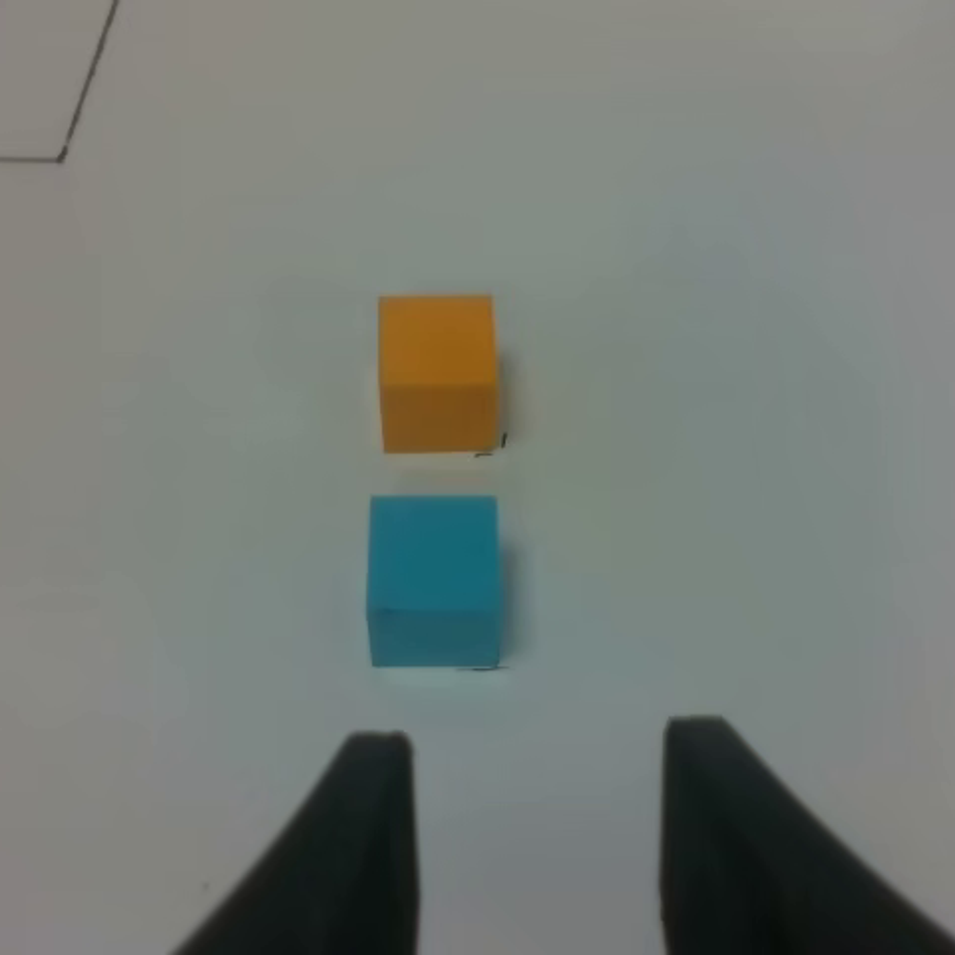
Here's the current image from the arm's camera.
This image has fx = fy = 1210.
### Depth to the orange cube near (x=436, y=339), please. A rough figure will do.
42 centimeters

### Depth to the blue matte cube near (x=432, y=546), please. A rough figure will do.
37 centimeters

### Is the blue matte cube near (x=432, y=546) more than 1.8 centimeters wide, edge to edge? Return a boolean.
true

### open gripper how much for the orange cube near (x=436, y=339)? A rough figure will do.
4 centimeters

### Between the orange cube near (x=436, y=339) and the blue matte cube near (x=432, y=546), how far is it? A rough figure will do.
8 centimeters

